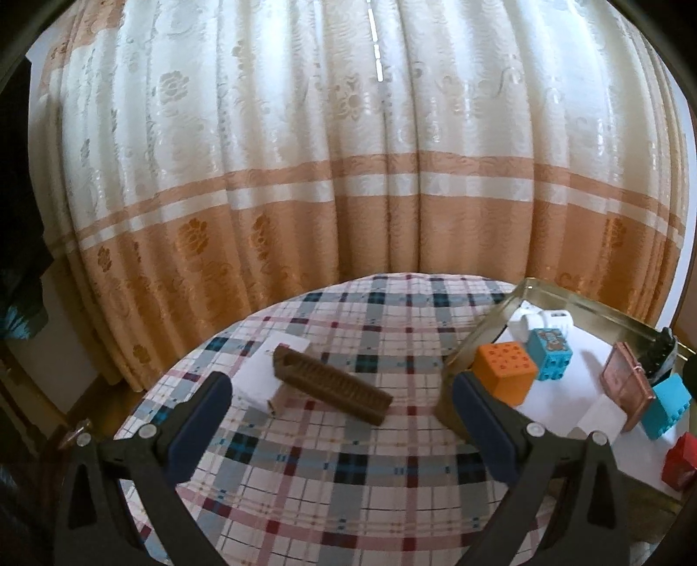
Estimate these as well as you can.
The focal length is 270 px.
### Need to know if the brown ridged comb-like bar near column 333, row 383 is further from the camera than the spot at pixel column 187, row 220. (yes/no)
no

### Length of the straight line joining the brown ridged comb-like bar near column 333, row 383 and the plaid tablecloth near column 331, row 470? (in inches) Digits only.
2.6

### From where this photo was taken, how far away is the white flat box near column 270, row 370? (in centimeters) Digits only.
20.8

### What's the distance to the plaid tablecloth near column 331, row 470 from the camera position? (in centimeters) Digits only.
15.4

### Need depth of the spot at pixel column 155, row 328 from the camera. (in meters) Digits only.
0.707

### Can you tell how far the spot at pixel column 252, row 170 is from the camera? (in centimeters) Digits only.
38.4

